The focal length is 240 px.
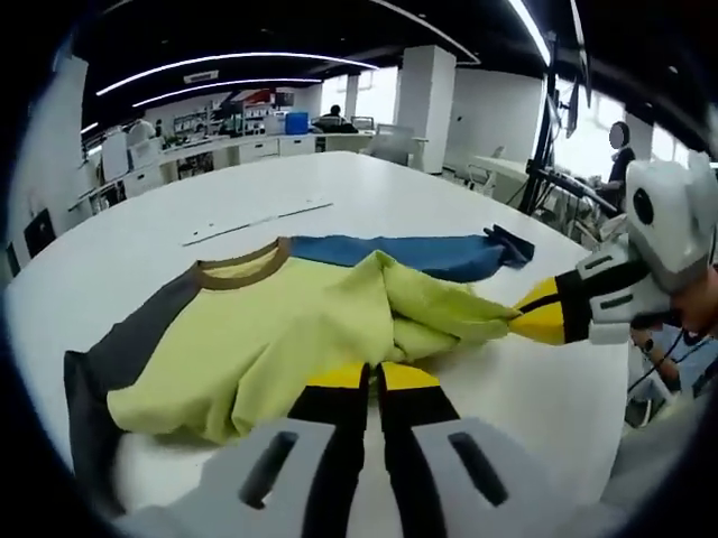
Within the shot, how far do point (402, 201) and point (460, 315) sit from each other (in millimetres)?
374

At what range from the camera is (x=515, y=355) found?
0.179m

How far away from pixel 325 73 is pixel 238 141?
5189mm

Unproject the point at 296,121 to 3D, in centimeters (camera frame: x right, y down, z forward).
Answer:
(-76.6, -150.9, 210.0)

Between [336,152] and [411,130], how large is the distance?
2028 millimetres

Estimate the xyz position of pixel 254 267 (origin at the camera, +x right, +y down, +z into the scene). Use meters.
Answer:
(-0.134, 0.004, 0.253)

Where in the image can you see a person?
[617,157]

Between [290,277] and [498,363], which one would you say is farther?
[290,277]

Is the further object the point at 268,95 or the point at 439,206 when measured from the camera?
the point at 268,95

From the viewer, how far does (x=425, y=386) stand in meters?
0.088

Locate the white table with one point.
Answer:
[146,241]

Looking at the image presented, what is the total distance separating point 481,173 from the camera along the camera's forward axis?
2.586 meters

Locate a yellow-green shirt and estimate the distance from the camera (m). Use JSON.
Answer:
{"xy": [281, 325], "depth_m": 0.187}

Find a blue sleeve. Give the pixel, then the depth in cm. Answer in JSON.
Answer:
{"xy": [415, 252], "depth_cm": 31.2}

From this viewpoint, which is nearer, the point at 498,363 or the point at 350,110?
the point at 498,363

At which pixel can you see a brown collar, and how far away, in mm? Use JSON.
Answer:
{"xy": [239, 269], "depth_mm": 246}

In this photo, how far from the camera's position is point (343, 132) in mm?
2467

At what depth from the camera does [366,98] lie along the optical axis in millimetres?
4917

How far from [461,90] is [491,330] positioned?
5.461 metres

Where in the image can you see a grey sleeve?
(101, 376)

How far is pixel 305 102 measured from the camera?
5.779 meters

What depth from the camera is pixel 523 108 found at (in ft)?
9.615

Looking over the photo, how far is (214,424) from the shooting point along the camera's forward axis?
0.100 m
